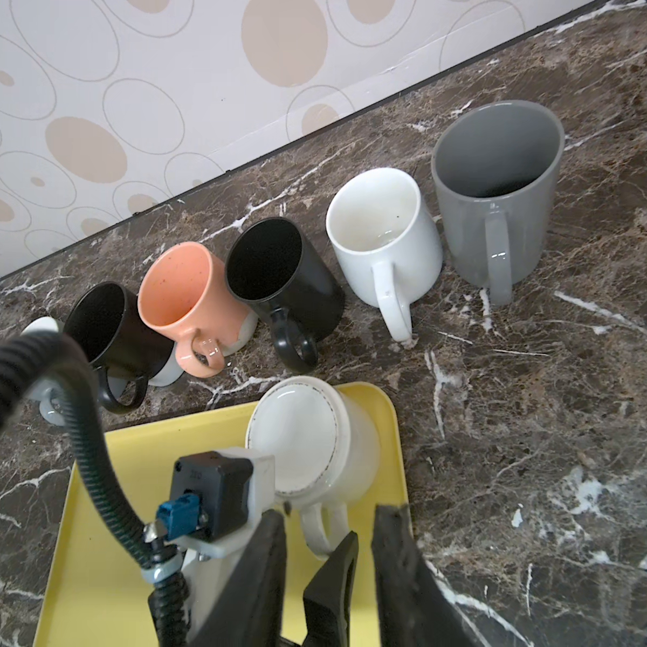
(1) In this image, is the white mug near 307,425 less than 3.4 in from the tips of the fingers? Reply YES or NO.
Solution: NO
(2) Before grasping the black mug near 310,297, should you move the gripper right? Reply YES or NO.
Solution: NO
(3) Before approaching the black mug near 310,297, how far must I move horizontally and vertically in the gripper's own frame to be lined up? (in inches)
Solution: Left by 0.5 in and down by 1.5 in.
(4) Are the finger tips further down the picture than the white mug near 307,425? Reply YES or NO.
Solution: YES.
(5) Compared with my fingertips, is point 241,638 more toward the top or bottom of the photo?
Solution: Bottom.
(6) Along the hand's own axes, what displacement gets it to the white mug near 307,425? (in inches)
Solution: Left by 0.5 in, down by 3.3 in and forward by 5.1 in.
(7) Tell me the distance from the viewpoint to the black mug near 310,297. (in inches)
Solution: Roughly 12.4 in.
